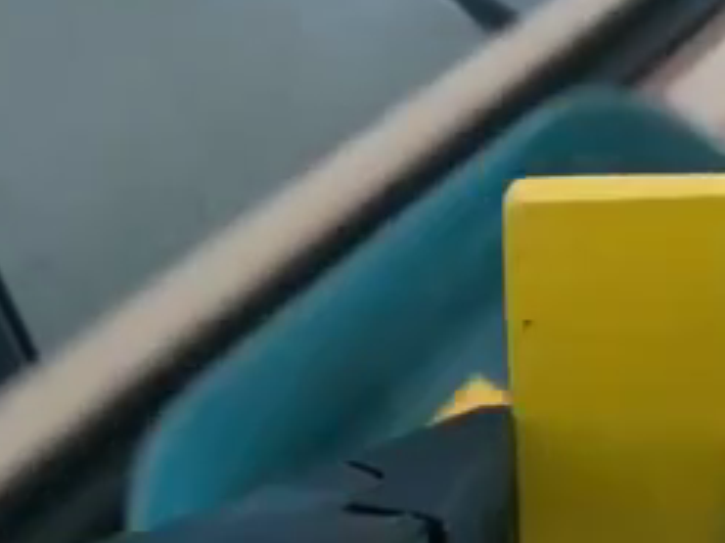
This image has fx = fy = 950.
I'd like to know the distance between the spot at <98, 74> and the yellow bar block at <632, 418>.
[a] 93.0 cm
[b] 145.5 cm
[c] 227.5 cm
b

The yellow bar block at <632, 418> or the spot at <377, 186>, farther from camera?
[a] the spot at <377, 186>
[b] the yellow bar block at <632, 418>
a

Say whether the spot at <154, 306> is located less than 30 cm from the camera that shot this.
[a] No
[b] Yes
b

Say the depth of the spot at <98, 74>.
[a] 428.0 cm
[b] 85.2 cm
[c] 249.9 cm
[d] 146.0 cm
d

